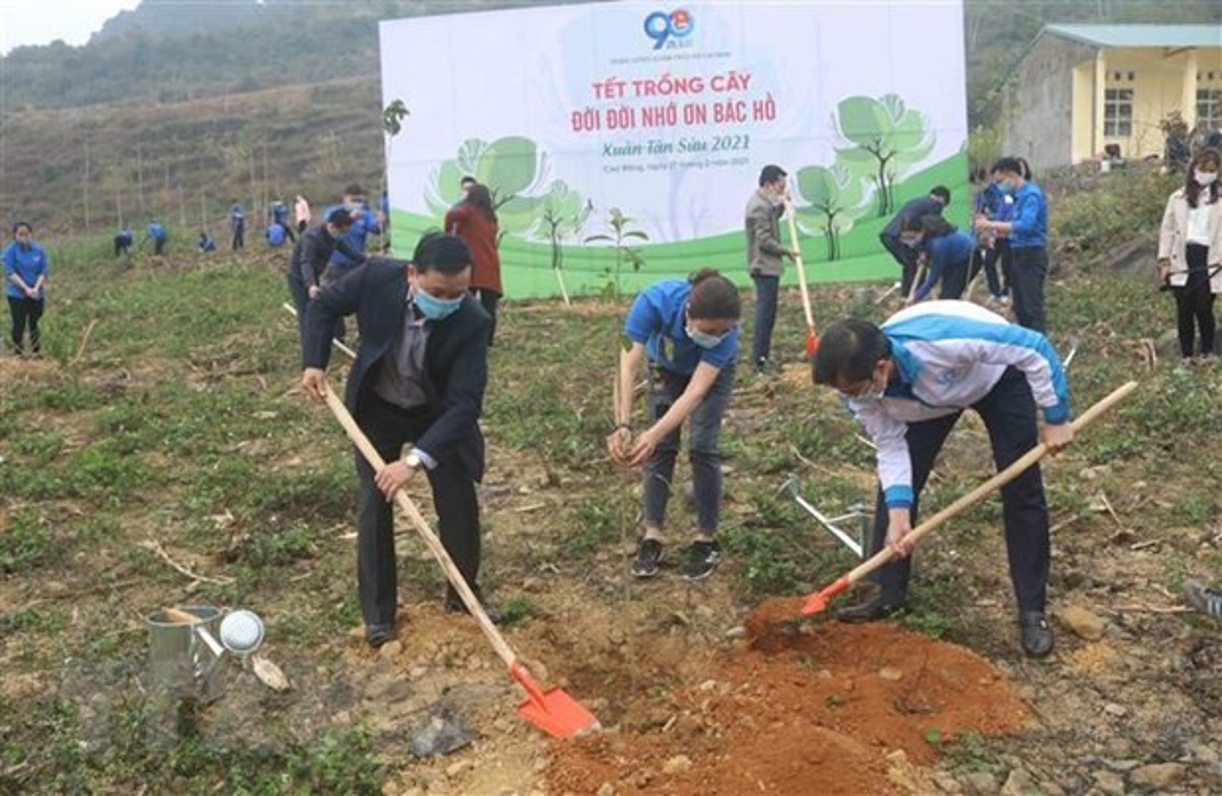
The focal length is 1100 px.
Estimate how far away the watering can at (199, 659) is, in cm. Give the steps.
Edges: (148, 636), (265, 636)
Actual span ≈ 34.8 cm
Span in pixels = 265 - 148 = 117 px
Distance from the camera = focal length · actual span / span in pixels = 1100 · 34.8 / 117 = 327.2 cm
